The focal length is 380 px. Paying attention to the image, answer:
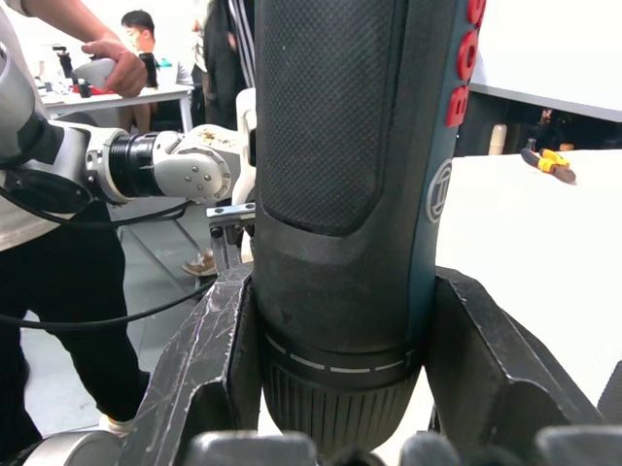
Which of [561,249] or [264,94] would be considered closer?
[264,94]

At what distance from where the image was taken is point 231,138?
30.1 centimetres

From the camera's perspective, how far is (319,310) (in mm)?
69

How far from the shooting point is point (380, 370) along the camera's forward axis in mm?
74

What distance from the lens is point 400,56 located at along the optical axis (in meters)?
0.056

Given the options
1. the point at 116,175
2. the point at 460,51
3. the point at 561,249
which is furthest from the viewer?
the point at 561,249

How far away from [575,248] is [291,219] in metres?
0.464

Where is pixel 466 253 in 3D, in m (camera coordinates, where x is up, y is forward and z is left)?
(-0.022, 0.414, -0.169)

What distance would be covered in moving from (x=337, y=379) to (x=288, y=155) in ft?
0.143

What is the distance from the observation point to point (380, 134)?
0.059 meters

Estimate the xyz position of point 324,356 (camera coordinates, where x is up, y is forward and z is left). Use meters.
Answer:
(-0.023, 0.072, -0.002)

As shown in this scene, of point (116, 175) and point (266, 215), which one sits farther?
point (116, 175)

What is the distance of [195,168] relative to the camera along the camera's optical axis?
293mm

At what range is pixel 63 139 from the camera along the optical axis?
0.982ft

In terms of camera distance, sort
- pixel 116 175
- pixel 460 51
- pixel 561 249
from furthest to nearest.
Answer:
1. pixel 561 249
2. pixel 116 175
3. pixel 460 51

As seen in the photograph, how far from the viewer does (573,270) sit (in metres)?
0.381

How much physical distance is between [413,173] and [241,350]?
0.041 m

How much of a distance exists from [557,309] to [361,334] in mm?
332

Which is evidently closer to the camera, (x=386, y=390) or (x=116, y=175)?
(x=386, y=390)

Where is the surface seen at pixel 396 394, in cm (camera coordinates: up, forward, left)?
(-3.4, 7.9, -1.8)

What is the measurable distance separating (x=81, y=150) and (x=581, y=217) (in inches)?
22.48

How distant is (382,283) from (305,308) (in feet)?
0.048

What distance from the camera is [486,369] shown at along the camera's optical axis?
0.061 meters
